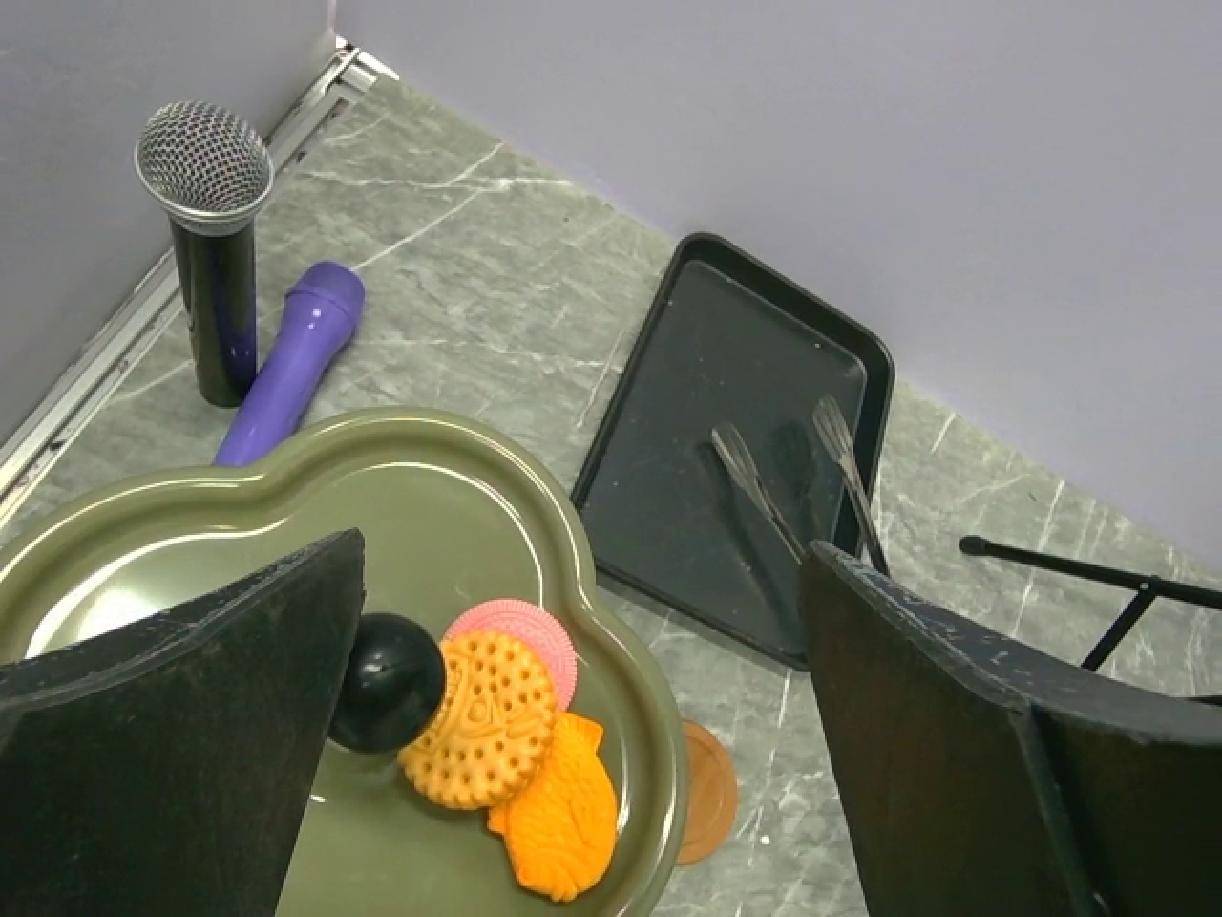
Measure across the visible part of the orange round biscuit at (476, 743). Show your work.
Actual span ≈ 4.7 cm
Endpoints: (453, 807), (515, 639)
Apparent span = sqrt((515 - 453)^2 + (807 - 639)^2) = 179 px
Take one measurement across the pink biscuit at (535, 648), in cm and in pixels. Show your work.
Actual span ≈ 3.8 cm
Endpoints: (472, 608), (575, 674)
Apparent span = sqrt((575 - 472)^2 + (674 - 608)^2) = 122 px
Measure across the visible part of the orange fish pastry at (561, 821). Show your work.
Actual span ≈ 3.8 cm
Endpoints: (518, 882), (602, 766)
Apparent span = sqrt((602 - 518)^2 + (882 - 766)^2) = 143 px
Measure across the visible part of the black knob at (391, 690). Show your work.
Actual span ≈ 2.7 cm
Endpoints: (375, 750), (411, 622)
Apparent span = sqrt((411 - 375)^2 + (750 - 622)^2) = 133 px
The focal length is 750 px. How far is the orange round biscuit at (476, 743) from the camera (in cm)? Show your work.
Distance = focal length * actual span / apparent span = 750 * 4.7 / 179 = 19.7 cm
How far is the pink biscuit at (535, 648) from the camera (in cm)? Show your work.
Distance = focal length * actual span / apparent span = 750 * 3.8 / 122 = 23.4 cm
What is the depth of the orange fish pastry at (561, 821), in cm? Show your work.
Distance = focal length * actual span / apparent span = 750 * 3.8 / 143 = 19.9 cm
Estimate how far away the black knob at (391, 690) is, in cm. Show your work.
Distance = focal length * actual span / apparent span = 750 * 2.7 / 133 = 15.2 cm
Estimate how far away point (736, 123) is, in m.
0.588
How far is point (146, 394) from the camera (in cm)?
46.6
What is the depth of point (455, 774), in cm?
19.8
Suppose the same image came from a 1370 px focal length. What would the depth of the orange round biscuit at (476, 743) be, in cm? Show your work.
Distance = focal length * actual span / apparent span = 1370 * 4.7 / 179 = 36.0 cm
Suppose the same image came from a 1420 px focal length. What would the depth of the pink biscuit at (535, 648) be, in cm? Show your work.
Distance = focal length * actual span / apparent span = 1420 * 3.8 / 122 = 44.2 cm
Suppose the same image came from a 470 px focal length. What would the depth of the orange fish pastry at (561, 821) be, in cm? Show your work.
Distance = focal length * actual span / apparent span = 470 * 3.8 / 143 = 12.5 cm
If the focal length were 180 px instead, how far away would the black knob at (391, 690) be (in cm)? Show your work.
Distance = focal length * actual span / apparent span = 180 * 2.7 / 133 = 3.7 cm
